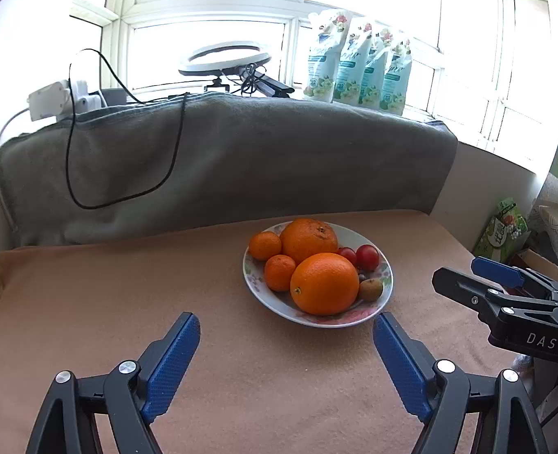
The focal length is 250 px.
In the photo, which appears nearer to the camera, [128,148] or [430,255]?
[128,148]

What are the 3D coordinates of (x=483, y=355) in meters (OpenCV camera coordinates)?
(0.253, 0.152, 0.201)

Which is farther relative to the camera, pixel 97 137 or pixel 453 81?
pixel 453 81

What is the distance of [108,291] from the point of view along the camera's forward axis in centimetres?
25.7

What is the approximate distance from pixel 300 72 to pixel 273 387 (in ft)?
3.76

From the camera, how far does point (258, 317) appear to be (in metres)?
0.26

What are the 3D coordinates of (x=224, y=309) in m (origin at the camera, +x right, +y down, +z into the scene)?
(-0.061, 0.089, 0.261)

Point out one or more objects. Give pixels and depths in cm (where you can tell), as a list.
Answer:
- black cable (132,196)
- grey towel (226,155): 29.9 cm
- flowered white plate (386,290): 26.1 cm
- ring light (226,59)

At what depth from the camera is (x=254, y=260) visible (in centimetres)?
29.7

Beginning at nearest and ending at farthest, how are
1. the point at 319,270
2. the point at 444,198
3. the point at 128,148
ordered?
the point at 319,270 < the point at 128,148 < the point at 444,198

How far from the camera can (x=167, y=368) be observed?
0.239ft

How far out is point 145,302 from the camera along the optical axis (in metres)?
0.25

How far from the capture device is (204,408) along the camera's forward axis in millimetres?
166

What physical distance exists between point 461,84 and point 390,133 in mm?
1453

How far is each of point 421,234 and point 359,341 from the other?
274 mm

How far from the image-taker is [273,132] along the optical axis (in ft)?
1.00

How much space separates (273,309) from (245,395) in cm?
8.7

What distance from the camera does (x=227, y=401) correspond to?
0.17 metres
